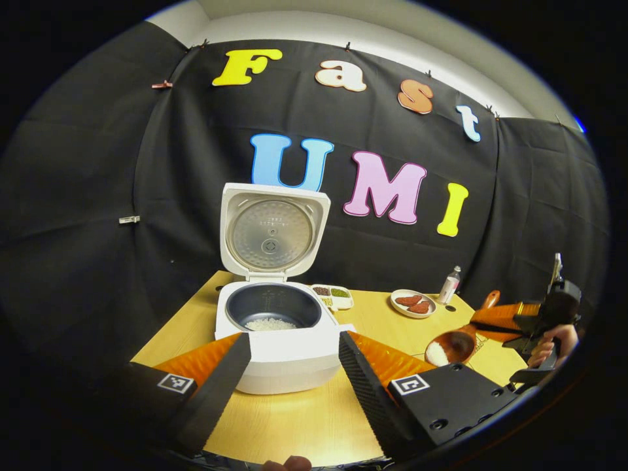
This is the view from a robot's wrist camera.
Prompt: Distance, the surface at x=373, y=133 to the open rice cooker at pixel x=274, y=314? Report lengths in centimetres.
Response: approx. 83.9 cm

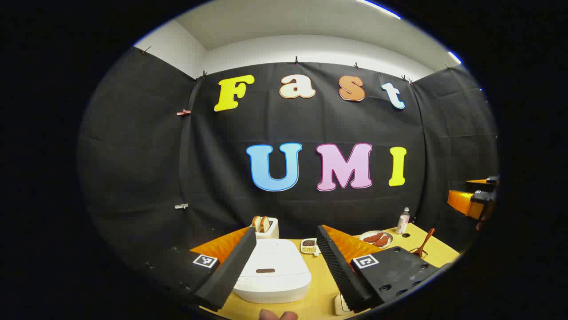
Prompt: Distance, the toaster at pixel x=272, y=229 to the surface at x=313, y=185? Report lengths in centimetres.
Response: approx. 35.5 cm

